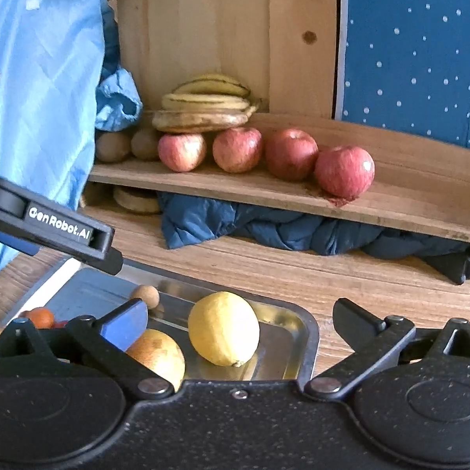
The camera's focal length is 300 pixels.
Question: Can you estimate how wide the lemon at [224, 330] actually is, in centimeters? Tell me briefly.
Answer: About 5.6 cm.

Question: Along the viewing direction, how far away is the dark blue cloth at [192, 221], in centimeters? Tell me briefly.
Answer: I'd estimate 36.0 cm.

